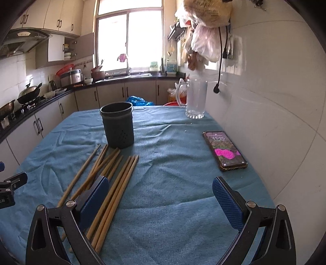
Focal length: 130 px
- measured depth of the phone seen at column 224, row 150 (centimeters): 29.5
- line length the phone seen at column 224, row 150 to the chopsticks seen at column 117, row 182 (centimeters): 26.5
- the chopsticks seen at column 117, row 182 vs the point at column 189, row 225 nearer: point at column 189, row 225
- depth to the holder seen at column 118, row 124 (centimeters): 27.7
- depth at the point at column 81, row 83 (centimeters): 136.1
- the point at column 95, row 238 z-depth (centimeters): 12.5
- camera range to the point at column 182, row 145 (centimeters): 33.1
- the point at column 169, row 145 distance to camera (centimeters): 33.2
